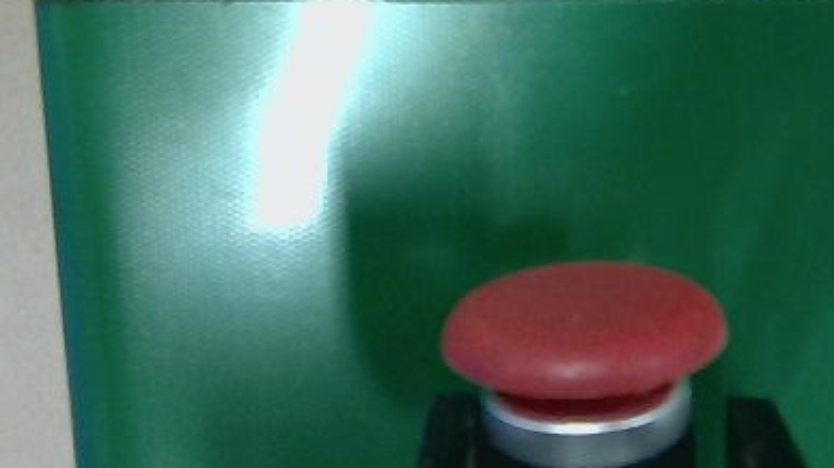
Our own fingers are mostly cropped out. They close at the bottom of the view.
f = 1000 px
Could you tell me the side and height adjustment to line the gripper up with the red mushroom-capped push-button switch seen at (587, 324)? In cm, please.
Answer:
Left: 0.6 centimeters / up: 2.8 centimeters
